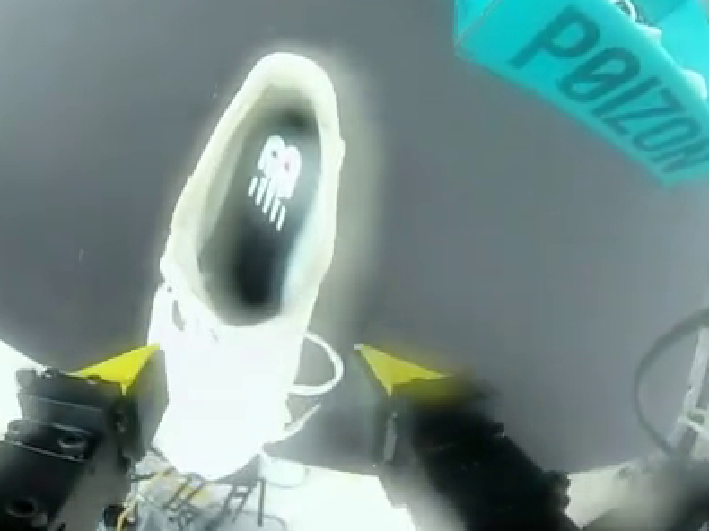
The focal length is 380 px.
- From the camera, how far is the surface at x=537, y=155?
- Depth: 34.1 centimeters.
- Give the 3D distance separating the surface at x=175, y=200 and the surface at x=144, y=302.
- Looks like 8.4 centimeters.
- Depth of the surface at x=35, y=316 from the viewer?
- I'd estimate 23.5 centimeters.
- Is the surface at x=175, y=200 more than 20 centimeters from where the picture was taken? Answer yes or no.
- yes
